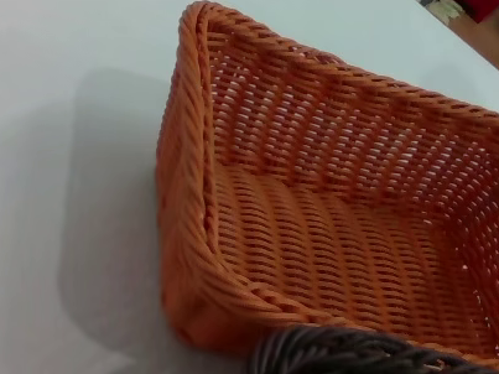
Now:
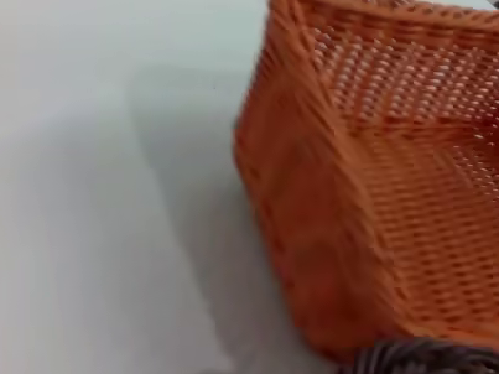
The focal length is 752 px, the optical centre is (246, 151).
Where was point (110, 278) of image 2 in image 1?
[43, 278]
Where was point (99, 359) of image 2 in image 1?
[32, 356]
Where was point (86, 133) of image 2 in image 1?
[19, 138]
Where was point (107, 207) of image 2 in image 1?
[40, 210]
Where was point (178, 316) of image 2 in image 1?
[110, 311]
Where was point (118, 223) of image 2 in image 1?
[51, 225]
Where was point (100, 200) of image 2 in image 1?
[34, 203]
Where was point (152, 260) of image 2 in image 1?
[85, 259]
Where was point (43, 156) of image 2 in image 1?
out of view
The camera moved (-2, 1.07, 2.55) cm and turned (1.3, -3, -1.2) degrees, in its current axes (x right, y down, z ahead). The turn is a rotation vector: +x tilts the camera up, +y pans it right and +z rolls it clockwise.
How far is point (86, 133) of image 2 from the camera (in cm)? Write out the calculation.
Match in image 1: (19, 138)
Lens distortion: small
With the camera's turn undone = (19, 138) rotated by (-1.3, 3, 1.2) degrees = (62, 151)
Disparity in x = 62 - 86 = -24 px
Pixels from centre = 62 - 246 = -184 px
Depth = (focal length * move right - pixels from centre * move ahead) / disparity = (752 * (-2) - (-184) * 2.55) / (-24) = (-1504 - (-469.2)) / (-24) = -1034.8 / (-24) = 43.1 cm
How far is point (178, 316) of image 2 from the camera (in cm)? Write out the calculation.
Match in image 1: (110, 311)
Lens distortion: small
With the camera's turn undone = (110, 311) rotated by (-1.3, 3, 1.2) degrees = (146, 325)
Disparity in x = 146 - 178 = -32 px
Pixels from centre = 146 - 246 = -100 px
Depth = (focal length * move right - pixels from centre * move ahead) / disparity = (752 * (-2) - (-100) * 2.55) / (-32) = (-1504 - (-255)) / (-32) = -1249 / (-32) = 39.0 cm
